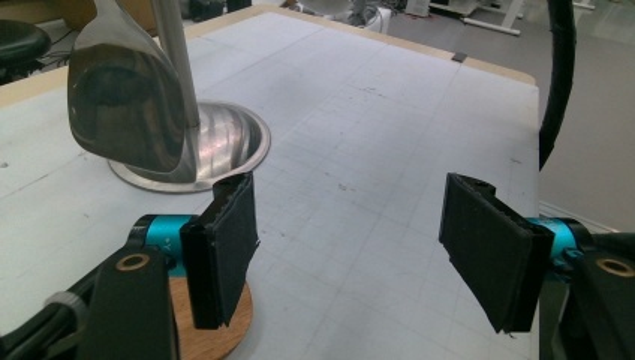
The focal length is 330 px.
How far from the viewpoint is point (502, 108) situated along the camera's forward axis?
429mm

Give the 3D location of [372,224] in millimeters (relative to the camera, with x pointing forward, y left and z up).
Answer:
(260, -43, -36)

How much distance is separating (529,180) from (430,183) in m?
0.11

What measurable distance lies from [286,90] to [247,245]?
0.34m

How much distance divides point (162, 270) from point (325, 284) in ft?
0.54

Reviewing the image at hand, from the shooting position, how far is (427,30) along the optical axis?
2559 mm

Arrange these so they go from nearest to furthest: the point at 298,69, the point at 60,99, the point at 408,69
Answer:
the point at 60,99, the point at 298,69, the point at 408,69

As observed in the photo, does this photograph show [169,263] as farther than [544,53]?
No

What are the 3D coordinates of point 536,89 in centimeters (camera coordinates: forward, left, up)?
(48.5, -32.9, 13.6)

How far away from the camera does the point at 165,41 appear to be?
24.7 centimetres

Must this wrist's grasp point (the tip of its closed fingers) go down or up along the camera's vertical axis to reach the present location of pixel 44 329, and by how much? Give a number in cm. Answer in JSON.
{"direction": "down", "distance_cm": 2.0}

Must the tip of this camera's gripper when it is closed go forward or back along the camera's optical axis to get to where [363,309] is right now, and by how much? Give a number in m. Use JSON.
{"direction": "forward", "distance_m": 0.092}

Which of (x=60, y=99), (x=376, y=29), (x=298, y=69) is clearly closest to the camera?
(x=60, y=99)

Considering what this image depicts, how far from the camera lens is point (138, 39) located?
0.634ft

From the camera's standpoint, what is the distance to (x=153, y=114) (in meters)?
0.20

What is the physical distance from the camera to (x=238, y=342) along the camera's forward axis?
0.582ft

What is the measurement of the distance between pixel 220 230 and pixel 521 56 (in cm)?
287.6

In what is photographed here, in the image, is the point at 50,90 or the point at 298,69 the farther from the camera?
the point at 298,69

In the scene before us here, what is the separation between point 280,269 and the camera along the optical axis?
0.22 meters

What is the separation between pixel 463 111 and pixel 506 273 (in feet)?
1.26

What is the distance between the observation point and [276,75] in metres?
0.44

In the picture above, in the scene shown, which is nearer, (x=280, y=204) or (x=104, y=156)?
(x=104, y=156)

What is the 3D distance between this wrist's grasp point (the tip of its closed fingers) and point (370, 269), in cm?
13.1

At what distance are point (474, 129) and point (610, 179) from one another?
1.42 m

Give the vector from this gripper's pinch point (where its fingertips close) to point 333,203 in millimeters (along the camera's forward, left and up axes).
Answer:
(159, -3, -12)

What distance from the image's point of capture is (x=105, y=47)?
7.73 inches

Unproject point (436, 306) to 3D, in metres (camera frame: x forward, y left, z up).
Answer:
(0.213, -0.078, -0.083)
